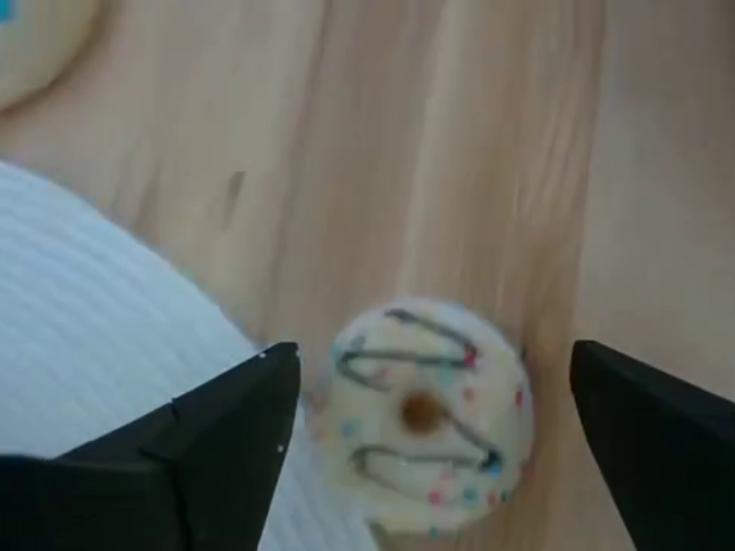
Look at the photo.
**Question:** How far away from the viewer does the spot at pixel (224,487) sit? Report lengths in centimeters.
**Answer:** I'd estimate 7.3 cm.

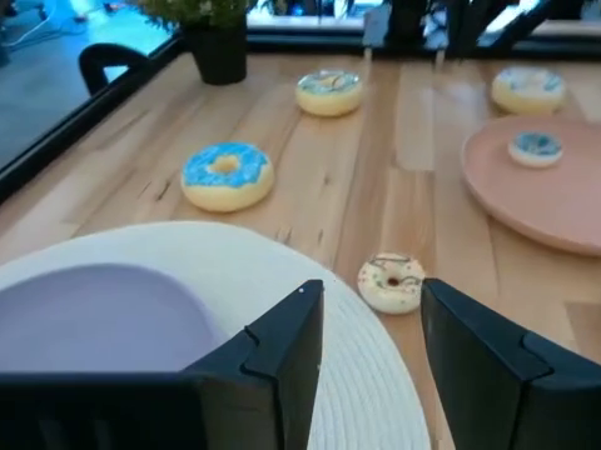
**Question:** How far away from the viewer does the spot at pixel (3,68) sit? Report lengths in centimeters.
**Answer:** I'd estimate 293.6 cm.

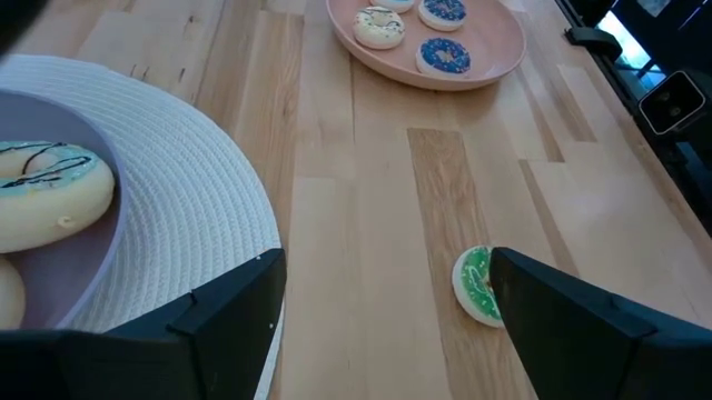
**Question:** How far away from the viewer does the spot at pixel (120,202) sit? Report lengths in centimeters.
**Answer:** I'd estimate 18.6 cm.

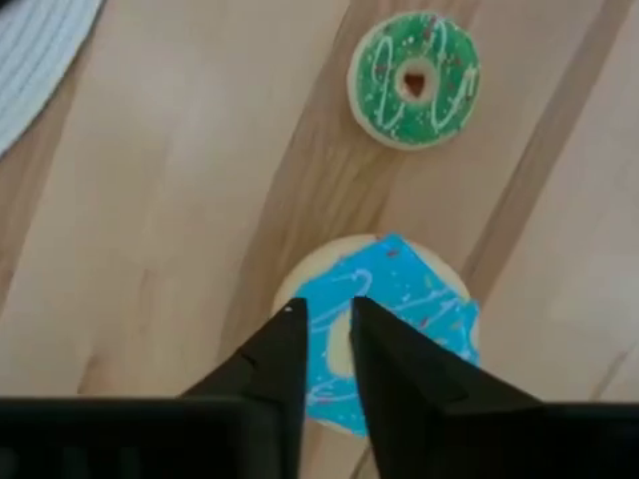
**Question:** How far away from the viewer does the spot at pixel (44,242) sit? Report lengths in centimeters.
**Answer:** I'd estimate 17.6 cm.

